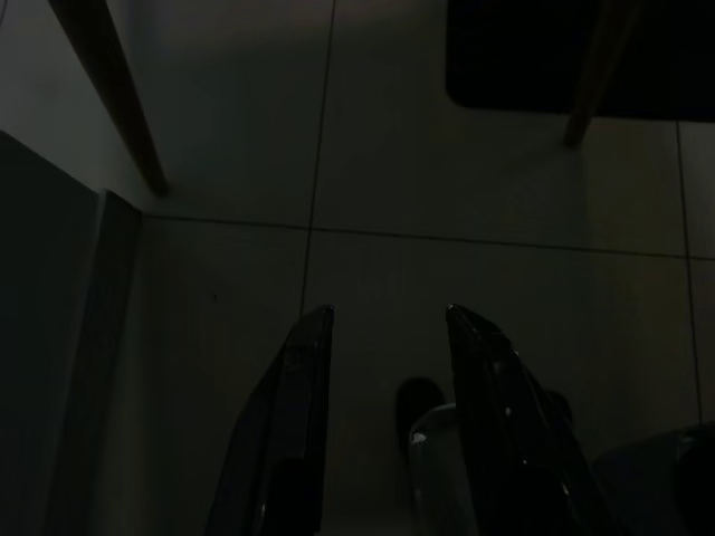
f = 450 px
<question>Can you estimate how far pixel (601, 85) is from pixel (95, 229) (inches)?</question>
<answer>26.8 inches.</answer>
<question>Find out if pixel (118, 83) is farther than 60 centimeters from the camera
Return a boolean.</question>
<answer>False</answer>
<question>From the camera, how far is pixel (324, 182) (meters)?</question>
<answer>0.696 meters.</answer>
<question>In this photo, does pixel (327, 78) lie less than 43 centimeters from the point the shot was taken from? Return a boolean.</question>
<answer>False</answer>
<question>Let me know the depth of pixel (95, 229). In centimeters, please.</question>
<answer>57.6 centimeters.</answer>
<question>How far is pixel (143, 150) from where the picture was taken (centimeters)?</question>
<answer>57.3 centimeters.</answer>
